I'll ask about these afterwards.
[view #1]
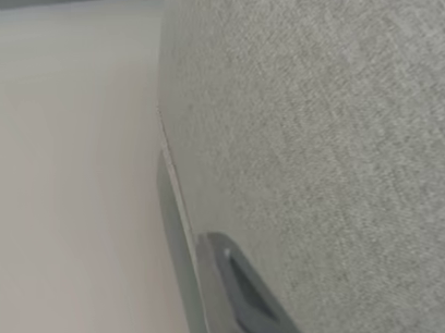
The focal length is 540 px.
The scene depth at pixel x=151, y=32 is 24.9in.
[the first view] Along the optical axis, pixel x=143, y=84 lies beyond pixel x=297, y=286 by 15.1in.
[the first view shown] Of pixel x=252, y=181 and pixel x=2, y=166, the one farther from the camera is pixel x=2, y=166.
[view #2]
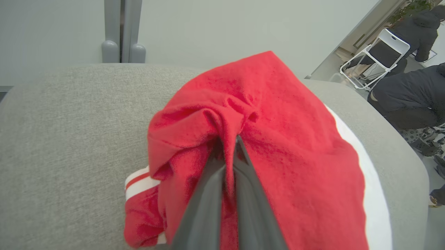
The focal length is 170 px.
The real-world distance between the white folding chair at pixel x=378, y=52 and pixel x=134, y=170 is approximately 114.8in.
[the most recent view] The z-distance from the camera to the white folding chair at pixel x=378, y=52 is 80.2in.
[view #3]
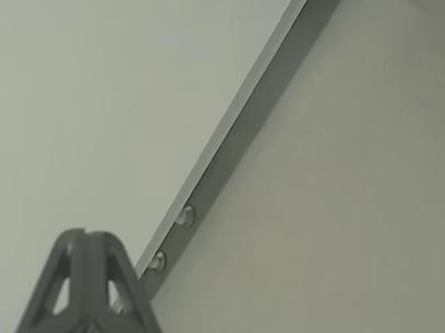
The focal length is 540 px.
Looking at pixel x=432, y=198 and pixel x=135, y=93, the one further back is pixel x=135, y=93.
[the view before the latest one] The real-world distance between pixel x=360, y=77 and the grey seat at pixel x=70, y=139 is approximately 123.0in.
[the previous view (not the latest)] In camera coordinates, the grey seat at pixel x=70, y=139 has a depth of 6.2in.
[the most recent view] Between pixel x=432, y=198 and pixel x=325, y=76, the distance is 9.2in.
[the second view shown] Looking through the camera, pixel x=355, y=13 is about 28.5in away.
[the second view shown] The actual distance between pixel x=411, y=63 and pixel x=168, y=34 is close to 108.3in.
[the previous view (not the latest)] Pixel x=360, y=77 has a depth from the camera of 93.2in.
